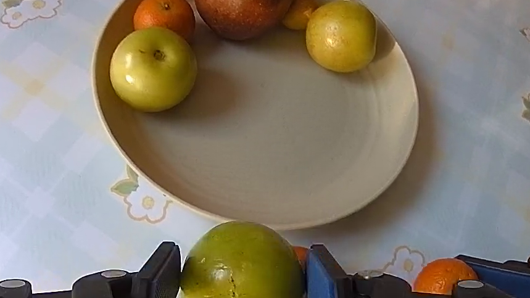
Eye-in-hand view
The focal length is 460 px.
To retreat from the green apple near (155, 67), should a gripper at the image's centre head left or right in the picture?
Right

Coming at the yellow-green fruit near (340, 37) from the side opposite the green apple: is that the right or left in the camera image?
Right

